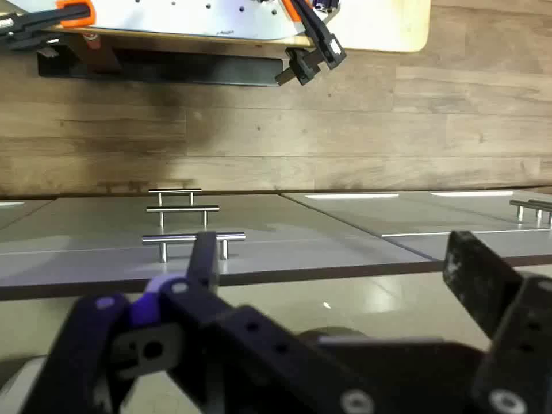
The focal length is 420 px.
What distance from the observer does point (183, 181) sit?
119.7cm

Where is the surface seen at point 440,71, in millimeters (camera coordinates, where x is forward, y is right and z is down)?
(1350, 512, -426)

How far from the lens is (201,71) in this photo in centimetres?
113.1

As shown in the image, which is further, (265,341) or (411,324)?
(411,324)

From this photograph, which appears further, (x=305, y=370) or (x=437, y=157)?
(x=437, y=157)

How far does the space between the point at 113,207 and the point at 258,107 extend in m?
0.51

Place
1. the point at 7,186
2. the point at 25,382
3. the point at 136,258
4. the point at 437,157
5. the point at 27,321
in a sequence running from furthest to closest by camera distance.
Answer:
the point at 437,157
the point at 7,186
the point at 136,258
the point at 27,321
the point at 25,382

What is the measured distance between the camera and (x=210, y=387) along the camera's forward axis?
3.88 inches

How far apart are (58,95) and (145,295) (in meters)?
1.14

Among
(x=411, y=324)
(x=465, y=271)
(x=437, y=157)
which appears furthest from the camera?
(x=437, y=157)

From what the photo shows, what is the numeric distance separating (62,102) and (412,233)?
927 millimetres

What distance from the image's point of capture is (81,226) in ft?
2.37

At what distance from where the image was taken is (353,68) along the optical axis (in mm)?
1276

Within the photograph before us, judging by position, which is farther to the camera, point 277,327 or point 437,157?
point 437,157

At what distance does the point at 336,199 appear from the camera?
43.91 inches

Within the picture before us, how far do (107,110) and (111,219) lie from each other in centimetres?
45.5

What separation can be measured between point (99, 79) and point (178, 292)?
111.8cm

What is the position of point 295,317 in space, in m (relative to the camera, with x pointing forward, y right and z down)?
(0.443, 0.020, 0.116)

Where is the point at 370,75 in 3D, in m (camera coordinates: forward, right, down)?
(1.293, 0.284, -0.399)

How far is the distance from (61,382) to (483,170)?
5.071ft

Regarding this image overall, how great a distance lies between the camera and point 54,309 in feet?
1.23

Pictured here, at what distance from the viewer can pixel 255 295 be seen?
0.43 metres

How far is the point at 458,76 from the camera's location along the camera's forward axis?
1369mm
